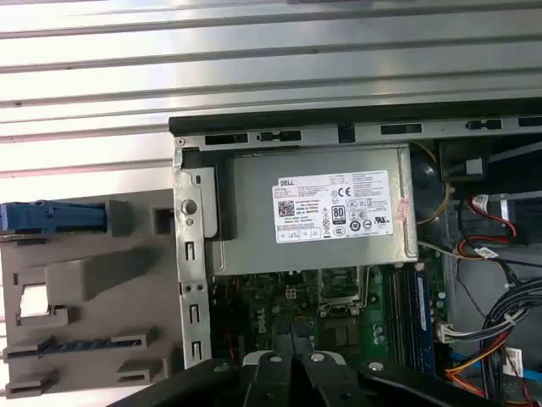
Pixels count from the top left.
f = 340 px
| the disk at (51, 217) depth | 24.6 centimetres |
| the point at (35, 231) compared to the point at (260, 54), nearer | The point at (35, 231) |
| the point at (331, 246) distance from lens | 21.9 centimetres |
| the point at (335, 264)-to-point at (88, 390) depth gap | 14.7 centimetres |
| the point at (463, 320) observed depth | 37.7 centimetres |
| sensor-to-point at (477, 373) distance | 32.0 centimetres |
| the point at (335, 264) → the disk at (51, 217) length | 20.8 centimetres |
